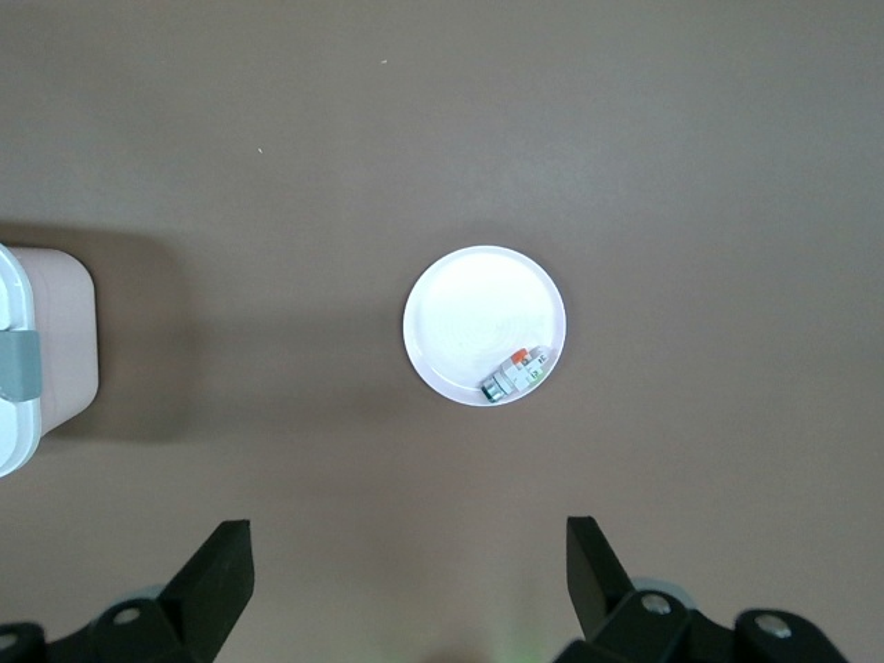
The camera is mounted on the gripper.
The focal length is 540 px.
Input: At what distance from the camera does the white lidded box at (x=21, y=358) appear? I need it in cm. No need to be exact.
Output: Looks like 48 cm.
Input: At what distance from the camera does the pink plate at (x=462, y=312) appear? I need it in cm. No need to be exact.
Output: Looks like 62 cm.
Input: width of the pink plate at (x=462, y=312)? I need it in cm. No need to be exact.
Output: I'd say 19 cm.
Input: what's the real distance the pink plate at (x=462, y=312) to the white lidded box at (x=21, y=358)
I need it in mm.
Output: ~428 mm
